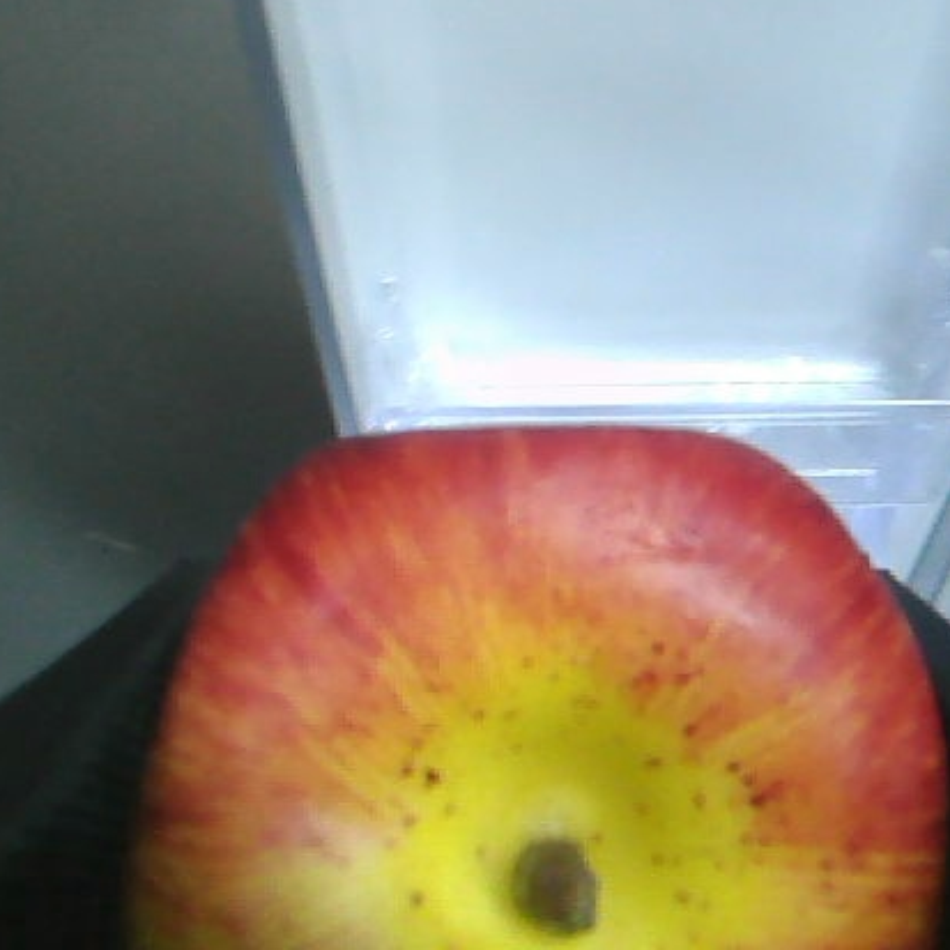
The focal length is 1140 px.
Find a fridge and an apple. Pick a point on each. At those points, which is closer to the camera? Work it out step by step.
Fridge: pixel (854, 162), depth: about 50.0 cm
Apple: pixel (518, 686), depth: about 8.7 cm
Depths: 8.7 < 50.0
Answer: apple
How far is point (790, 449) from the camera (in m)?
0.557
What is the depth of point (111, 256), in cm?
140.2
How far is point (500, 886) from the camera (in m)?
0.083
